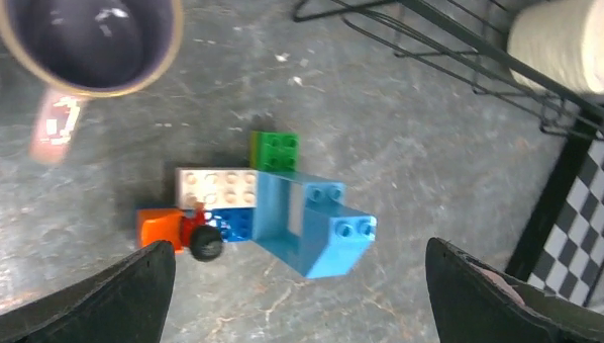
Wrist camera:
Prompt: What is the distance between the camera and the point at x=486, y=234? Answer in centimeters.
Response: approximately 55.5 centimeters

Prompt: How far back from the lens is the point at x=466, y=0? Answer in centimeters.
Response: approximately 48.1 centimeters

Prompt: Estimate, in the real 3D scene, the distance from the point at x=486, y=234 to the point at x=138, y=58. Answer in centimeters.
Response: approximately 45.5 centimeters

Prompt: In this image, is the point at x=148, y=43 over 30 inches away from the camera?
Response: no

